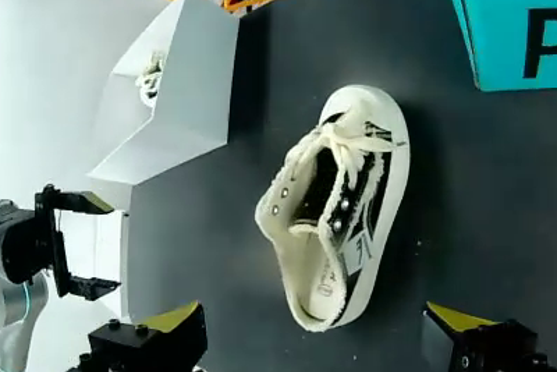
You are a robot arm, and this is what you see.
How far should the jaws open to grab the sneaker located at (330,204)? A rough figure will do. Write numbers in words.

twelve centimetres

